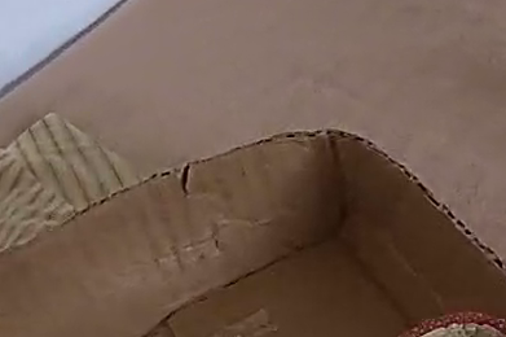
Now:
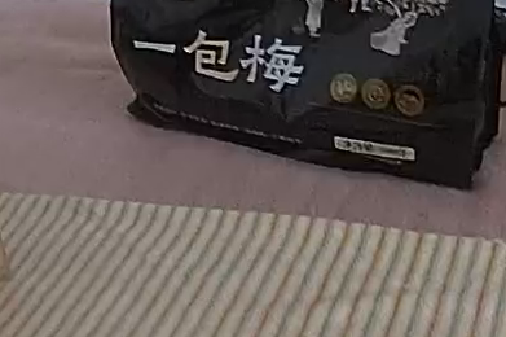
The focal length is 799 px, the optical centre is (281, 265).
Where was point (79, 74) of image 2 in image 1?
out of view
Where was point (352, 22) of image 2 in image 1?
out of view
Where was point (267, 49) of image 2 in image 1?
out of view
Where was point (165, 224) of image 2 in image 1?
out of view
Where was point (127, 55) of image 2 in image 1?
out of view
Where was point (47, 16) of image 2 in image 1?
out of view
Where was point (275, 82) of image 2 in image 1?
out of view
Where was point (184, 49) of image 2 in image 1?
out of view
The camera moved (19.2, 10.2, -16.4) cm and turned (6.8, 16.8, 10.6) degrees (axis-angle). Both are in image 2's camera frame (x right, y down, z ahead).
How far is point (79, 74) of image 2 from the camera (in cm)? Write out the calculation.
Same point in image 1: out of view, so can't triangulate
Depth ≈ 57.2 cm
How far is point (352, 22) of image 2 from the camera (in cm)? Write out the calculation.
Same point in image 1: out of view, so can't triangulate
Depth ≈ 42.6 cm
